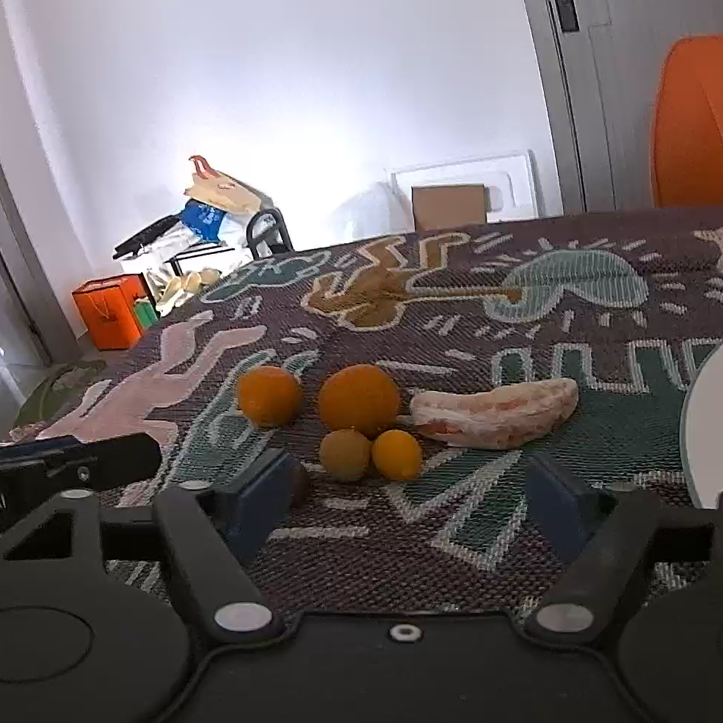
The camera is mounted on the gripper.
Suppose the planner mirrors the frame horizontally. Which side, left or right, holds the peeled segment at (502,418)?
Answer:
left
Would a right-to-left scan of this photo reach the small orange fruit at (266,392) before the peeled segment?
Answer:
no
